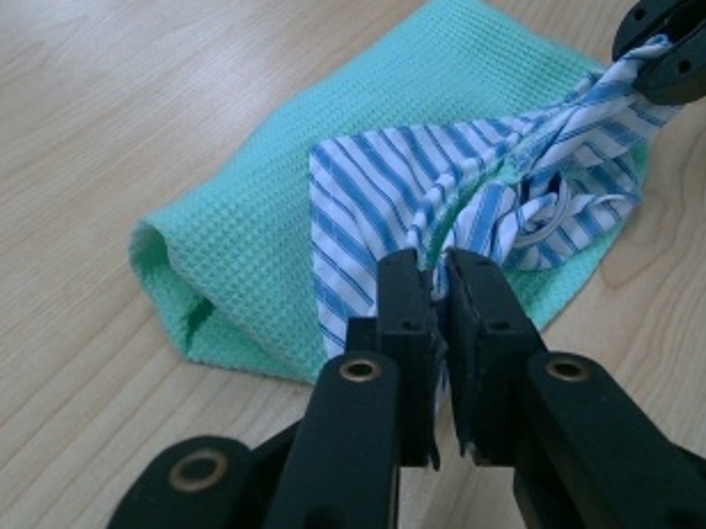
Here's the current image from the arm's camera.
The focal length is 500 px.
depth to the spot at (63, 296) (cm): 17
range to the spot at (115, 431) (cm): 15
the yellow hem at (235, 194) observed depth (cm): not in this picture
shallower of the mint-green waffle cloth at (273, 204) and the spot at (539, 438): spot at (539, 438)
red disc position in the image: no red disc in this image
